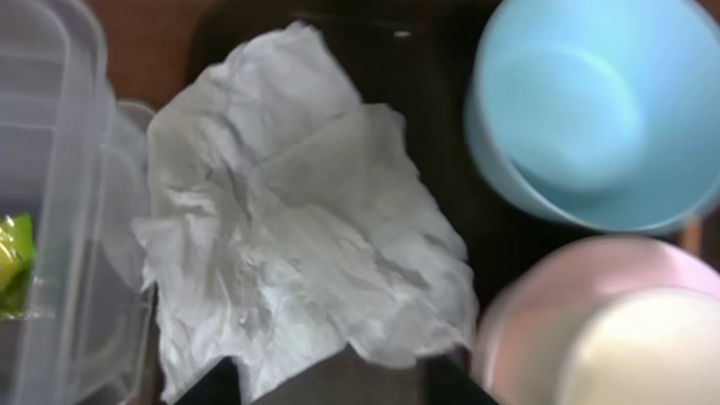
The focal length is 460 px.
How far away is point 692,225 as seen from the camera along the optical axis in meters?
0.245

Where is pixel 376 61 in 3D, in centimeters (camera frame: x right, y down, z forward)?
(0.8, -7.3, 24.0)

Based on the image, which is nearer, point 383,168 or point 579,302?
point 579,302

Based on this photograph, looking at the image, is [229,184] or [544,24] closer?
[229,184]

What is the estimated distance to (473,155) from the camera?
0.749 ft

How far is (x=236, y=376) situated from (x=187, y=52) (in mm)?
185

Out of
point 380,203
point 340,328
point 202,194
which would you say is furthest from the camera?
point 380,203

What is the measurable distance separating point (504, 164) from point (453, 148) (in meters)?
0.050

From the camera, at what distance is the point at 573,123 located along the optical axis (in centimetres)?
24.7

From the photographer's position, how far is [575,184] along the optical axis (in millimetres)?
241

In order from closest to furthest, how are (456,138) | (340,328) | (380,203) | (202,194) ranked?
1. (202,194)
2. (340,328)
3. (380,203)
4. (456,138)

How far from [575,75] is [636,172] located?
58 millimetres

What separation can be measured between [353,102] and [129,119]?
0.350 ft

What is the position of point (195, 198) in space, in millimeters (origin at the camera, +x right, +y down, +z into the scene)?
(-61, -2, 165)

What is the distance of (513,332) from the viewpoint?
17.6 centimetres

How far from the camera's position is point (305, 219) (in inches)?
7.56

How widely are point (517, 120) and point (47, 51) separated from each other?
0.207 meters

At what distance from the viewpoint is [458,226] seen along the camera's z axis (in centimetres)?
22.8

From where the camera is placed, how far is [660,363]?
159 millimetres

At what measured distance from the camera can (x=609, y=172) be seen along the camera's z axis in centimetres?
24.2

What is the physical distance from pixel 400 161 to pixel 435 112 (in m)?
0.036

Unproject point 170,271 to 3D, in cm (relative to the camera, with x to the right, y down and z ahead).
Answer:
(-6.3, 2.3, 14.8)

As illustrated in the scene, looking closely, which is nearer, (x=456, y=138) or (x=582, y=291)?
(x=582, y=291)
